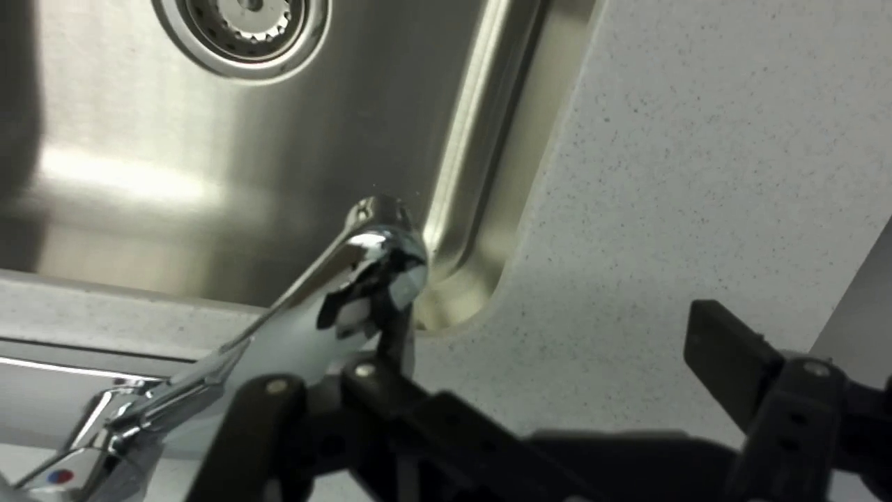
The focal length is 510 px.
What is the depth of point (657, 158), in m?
0.295
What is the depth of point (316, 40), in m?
0.383
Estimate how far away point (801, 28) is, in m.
0.279
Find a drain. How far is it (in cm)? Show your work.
Pixel: (252, 39)
Endpoints: (175, 39), (320, 39)
Apparent size = 320 − 175 = 145 px
Physical size ≈ 10.1 cm
Distance from the camera = focal length × physical size / apparent size = 510 × 10.1 / 145 = 35.5 cm
